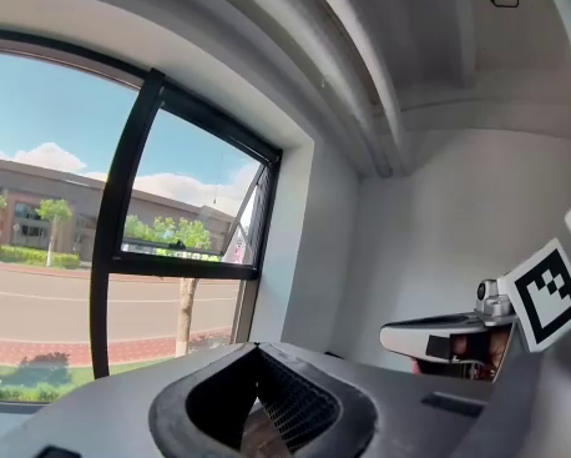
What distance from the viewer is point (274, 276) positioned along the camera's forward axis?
1146 mm

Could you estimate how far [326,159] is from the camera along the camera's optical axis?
1342mm

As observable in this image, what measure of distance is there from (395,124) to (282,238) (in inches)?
42.95

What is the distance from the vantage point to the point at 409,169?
5.442 ft

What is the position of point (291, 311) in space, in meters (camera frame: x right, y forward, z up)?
(0.044, 1.088, -0.501)

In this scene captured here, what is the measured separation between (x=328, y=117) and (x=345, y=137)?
26.5 centimetres

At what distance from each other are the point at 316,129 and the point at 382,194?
3.408 feet

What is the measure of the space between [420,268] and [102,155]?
227.7 cm

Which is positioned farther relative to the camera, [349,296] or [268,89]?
[349,296]

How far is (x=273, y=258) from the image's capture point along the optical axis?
1183 millimetres

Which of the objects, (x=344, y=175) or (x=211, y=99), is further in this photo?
(x=344, y=175)

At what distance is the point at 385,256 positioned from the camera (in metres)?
1.710

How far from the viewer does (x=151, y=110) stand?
64.7 cm

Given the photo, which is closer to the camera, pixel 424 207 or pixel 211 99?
pixel 211 99

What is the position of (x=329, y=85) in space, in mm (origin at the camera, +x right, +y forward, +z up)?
(273, 974, 825)

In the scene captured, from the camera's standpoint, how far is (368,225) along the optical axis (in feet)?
6.141

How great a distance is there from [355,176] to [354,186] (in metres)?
0.116

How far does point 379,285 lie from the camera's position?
5.508 ft

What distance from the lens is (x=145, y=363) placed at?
700mm

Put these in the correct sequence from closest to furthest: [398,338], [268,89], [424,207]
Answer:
[398,338] → [268,89] → [424,207]

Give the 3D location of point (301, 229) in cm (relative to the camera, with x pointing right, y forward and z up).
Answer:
(9.1, 110.7, 0.1)

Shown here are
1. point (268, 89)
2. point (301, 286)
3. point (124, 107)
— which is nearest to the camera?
point (124, 107)

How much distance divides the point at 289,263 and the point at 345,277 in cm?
101.7
